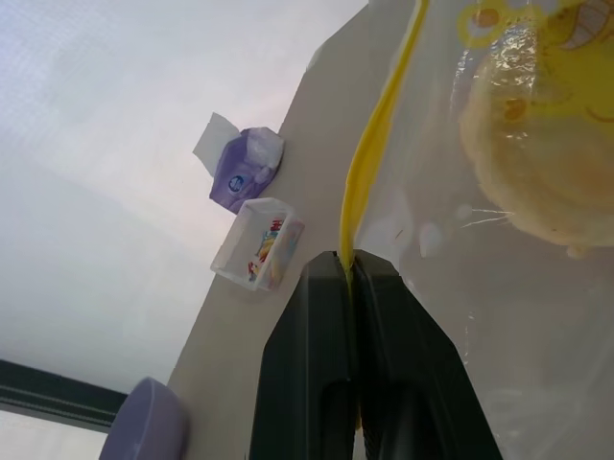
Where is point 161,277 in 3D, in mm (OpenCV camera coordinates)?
(-303, 91, 785)

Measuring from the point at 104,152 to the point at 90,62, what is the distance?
0.17 meters

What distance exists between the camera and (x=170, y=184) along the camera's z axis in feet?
2.60

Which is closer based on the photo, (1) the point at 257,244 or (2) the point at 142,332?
(1) the point at 257,244

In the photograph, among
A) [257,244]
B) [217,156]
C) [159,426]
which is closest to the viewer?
[159,426]

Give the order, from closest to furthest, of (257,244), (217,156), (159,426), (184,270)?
(159,426)
(257,244)
(217,156)
(184,270)

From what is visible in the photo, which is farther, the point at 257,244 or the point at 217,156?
the point at 217,156

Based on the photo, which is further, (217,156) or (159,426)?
(217,156)

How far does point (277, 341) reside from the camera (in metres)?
0.07

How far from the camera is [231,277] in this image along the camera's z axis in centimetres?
47.9

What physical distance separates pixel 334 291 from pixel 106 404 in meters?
0.80

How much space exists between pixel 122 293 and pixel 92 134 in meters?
0.31

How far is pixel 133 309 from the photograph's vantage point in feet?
2.50

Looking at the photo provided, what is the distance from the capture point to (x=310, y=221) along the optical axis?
1.418ft

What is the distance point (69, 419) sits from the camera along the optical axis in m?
0.67

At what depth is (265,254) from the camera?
0.48 metres

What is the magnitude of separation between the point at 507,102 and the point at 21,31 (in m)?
0.81

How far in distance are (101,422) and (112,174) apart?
465mm

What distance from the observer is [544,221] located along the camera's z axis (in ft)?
0.53

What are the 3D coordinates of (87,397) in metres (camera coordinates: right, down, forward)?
(-0.407, 0.302, 0.694)

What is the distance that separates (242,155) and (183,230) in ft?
0.91

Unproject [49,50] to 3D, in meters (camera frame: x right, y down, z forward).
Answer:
(-0.455, -0.324, 0.657)

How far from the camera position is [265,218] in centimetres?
50.4
